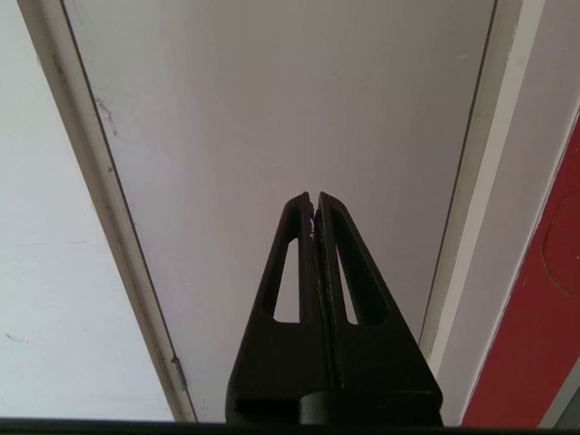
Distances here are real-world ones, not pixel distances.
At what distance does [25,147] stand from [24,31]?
0.144m

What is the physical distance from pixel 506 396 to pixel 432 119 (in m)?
0.541

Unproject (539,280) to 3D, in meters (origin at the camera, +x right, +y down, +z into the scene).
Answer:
(0.390, 0.099, 0.617)

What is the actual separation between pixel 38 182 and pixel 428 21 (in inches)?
21.68

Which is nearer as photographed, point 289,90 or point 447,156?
point 289,90

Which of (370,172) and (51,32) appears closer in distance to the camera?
(51,32)

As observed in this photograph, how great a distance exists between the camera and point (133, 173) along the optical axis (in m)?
0.560

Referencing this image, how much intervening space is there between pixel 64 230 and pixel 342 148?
0.429 metres

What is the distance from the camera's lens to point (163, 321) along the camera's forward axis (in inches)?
28.90

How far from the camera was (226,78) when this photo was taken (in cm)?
50.0

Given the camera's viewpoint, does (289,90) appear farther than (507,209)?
No

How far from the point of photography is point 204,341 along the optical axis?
2.536 feet

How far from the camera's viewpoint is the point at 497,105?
1.777ft

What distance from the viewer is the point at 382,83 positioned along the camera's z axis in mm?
522

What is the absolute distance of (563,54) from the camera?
480mm

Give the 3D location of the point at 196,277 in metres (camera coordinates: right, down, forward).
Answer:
(-0.164, 0.105, 0.679)

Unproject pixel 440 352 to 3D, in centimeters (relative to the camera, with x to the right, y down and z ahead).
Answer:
(30.9, 27.9, 80.9)

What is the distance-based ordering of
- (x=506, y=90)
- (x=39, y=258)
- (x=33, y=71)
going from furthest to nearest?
(x=39, y=258), (x=506, y=90), (x=33, y=71)

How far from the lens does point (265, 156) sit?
0.564m

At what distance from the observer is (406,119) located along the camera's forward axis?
55.4 centimetres

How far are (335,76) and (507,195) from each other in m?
0.314

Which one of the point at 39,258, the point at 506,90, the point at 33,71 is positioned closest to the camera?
the point at 33,71

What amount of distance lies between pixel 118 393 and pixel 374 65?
78.6cm
